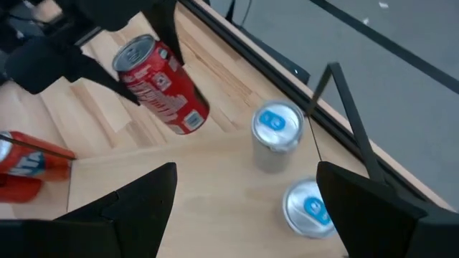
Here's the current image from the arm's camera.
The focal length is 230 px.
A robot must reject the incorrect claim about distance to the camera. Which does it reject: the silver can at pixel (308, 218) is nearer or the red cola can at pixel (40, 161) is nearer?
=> the red cola can is nearer
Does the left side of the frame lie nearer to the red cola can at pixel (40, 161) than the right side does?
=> yes
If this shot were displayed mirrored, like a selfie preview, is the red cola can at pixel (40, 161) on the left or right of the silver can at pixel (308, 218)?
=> right
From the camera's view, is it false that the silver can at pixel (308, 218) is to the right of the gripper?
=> no
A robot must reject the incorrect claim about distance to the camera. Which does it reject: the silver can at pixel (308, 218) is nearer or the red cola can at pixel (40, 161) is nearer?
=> the red cola can is nearer
